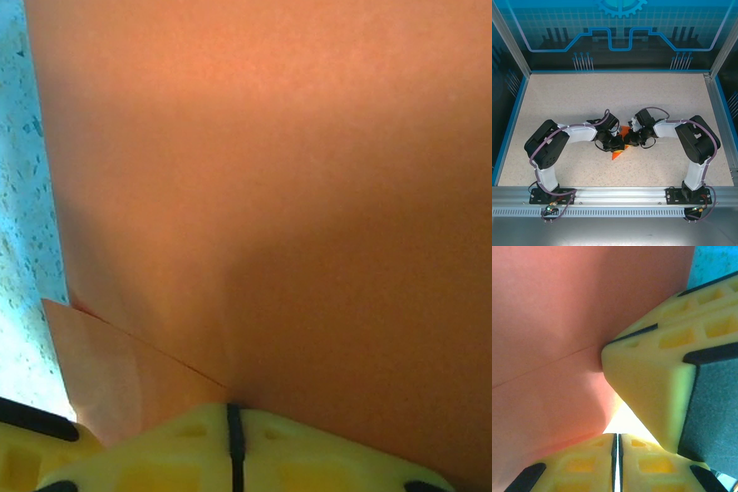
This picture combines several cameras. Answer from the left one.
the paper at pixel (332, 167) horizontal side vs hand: Right
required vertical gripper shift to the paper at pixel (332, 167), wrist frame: 5.4 centimetres up
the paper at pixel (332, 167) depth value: 6.1 centimetres
